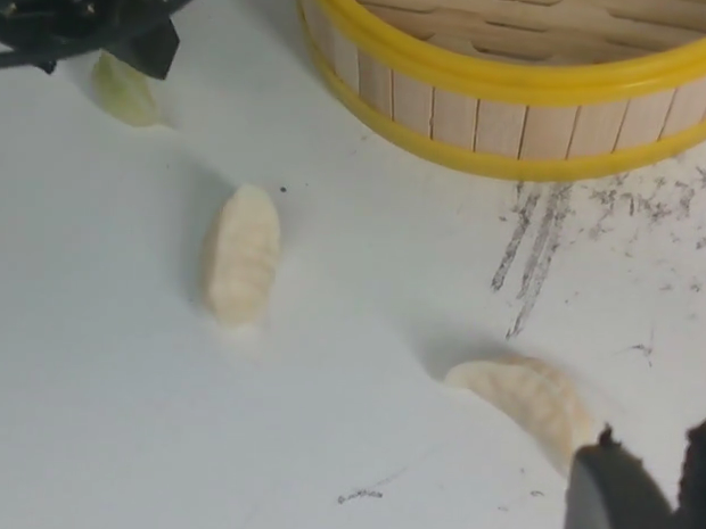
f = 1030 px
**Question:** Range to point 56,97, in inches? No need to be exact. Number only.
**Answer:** 19

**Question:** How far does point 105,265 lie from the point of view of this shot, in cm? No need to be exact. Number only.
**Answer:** 44

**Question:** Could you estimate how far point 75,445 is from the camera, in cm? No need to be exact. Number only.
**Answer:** 40

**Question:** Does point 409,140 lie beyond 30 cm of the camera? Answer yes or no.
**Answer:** yes

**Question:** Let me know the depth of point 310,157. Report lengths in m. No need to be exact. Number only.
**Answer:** 0.46

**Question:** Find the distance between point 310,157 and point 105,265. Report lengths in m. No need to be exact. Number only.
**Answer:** 0.10

